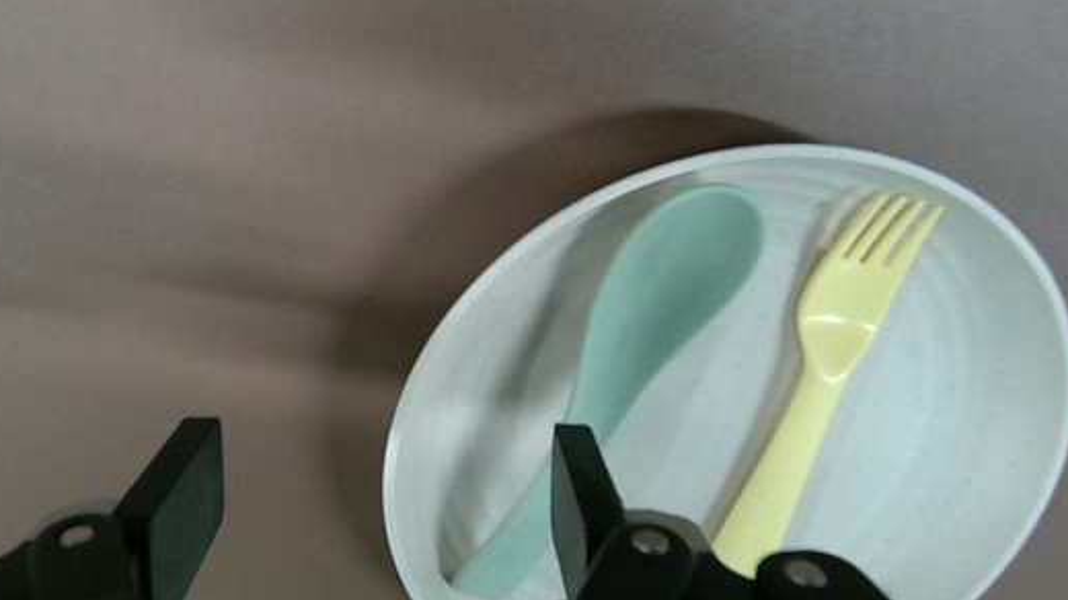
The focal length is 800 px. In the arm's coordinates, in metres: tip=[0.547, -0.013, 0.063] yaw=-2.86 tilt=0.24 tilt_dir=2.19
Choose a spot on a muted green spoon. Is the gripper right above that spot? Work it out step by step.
Muted green spoon: pixel (687, 259)
Where the gripper would land: (379, 321)
Gap right in the picture ~ 0.086 m
Gap up in the picture ~ 0.022 m
Picture right, in the arm's axes = (cos(yaw), sin(yaw)) = (cos(-2.86), sin(-2.86)) = (-0.961, -0.278)
Picture up, in the arm's axes = (-sin(yaw), cos(yaw)) = (0.278, -0.961)
Move = gap right * picture right + gap up * picture up = 0.086 * (-0.961, -0.278) + 0.022 * (0.278, -0.961) = (-0.077, -0.045) m
Target = tip + move = (0.547, -0.013) + (-0.077, -0.045) = (0.470, -0.058) m
Distance to move = sqrt((-0.077)**2 + (-0.045)**2) = 0.089 m
Lined up (within 0.02 m)? 0.089 >= 0.02, so no
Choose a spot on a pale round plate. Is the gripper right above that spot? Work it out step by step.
Pale round plate: pixel (937, 469)
Where the gripper would land: (379, 321)
Gap right in the picture ~ 0.180 m
Gap up in the picture ~ -0.061 m
Picture right, in the arm's axes = (cos(yaw), sin(yaw)) = (cos(-2.86), sin(-2.86)) = (-0.961, -0.278)
Picture up, in the arm's axes = (-sin(yaw), cos(yaw)) = (0.278, -0.961)
Move = gap right * picture right + gap up * picture up = 0.180 * (-0.961, -0.278) + (-0.061) * (0.278, -0.961) = (-0.190, 0.009) m
Target = tip + move = (0.547, -0.013) + (-0.190, 0.009) = (0.357, -0.004) m
Distance to move = sqrt((-0.190)**2 + 0.009**2) = 0.190 m
Lined up (within 0.02 m)? 0.190 >= 0.02, so no
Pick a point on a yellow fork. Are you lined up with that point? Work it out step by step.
Yellow fork: pixel (855, 280)
Where the gripper would land: (379, 321)
Gap right in the picture ~ 0.138 m
Gap up in the picture ~ 0.010 m
Picture right, in the arm's axes = (cos(yaw), sin(yaw)) = (cos(-2.86), sin(-2.86)) = (-0.961, -0.278)
Picture up, in the arm's axes = (-sin(yaw), cos(yaw)) = (0.278, -0.961)
Move = gap right * picture right + gap up * picture up = 0.138 * (-0.961, -0.278) + 0.010 * (0.278, -0.961) = (-0.130, -0.048) m
Target = tip + move = (0.547, -0.013) + (-0.130, -0.048) = (0.417, -0.061) m
Distance to move = sqrt((-0.130)**2 + (-0.048)**2) = 0.139 m
Lined up (within 0.02 m)? 0.139 >= 0.02, so no
